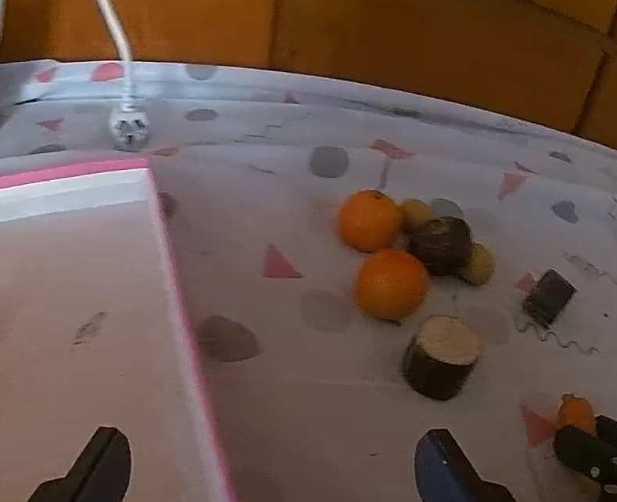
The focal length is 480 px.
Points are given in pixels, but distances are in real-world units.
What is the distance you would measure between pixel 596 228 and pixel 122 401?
431 mm

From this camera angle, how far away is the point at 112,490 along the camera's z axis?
0.092 meters

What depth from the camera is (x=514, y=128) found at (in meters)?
0.511

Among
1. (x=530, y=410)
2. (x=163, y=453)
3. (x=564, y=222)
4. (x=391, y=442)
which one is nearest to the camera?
(x=163, y=453)

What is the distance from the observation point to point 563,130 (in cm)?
54.4

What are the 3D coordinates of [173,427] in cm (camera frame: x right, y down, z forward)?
(-5.5, 7.2, 18.1)

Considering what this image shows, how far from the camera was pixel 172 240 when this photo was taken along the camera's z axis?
0.275 meters

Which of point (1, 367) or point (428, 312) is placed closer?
point (1, 367)

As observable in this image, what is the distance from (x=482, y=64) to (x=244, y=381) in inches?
17.68

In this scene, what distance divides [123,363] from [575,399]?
22.6 cm

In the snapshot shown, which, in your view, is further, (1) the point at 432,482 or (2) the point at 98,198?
(2) the point at 98,198

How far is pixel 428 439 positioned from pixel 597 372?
0.736ft

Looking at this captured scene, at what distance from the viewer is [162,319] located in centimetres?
22.5

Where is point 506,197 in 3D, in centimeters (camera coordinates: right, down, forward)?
(17.2, -4.9, 39.2)

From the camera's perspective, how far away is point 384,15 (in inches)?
17.76

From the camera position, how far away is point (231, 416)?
193 mm

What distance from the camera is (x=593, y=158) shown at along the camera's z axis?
0.523 metres

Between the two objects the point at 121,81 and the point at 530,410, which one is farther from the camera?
the point at 121,81

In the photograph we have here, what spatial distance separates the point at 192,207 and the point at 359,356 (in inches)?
5.65

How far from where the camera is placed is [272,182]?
0.334 meters

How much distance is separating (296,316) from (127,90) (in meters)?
0.229

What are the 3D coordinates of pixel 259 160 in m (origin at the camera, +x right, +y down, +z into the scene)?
(-0.035, -0.066, 0.348)

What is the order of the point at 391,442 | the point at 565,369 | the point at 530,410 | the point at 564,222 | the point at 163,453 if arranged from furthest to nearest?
the point at 564,222
the point at 565,369
the point at 530,410
the point at 391,442
the point at 163,453
